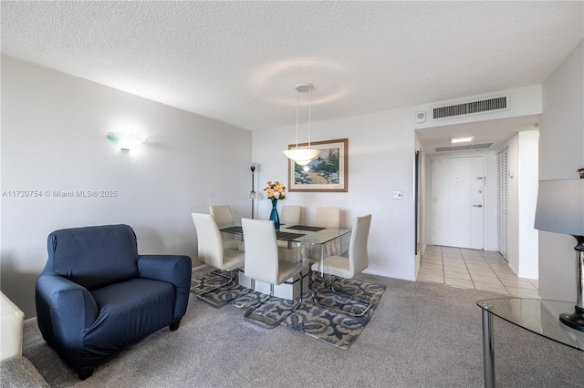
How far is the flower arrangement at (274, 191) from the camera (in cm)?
319.5
